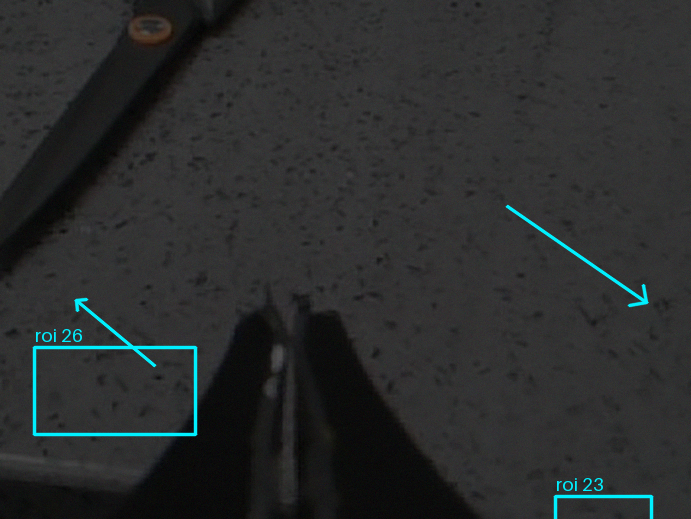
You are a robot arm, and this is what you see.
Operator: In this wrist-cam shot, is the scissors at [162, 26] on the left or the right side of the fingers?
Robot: left
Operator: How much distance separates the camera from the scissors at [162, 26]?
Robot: ~9.4 inches
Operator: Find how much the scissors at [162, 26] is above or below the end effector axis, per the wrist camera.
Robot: up by 0.3 inches
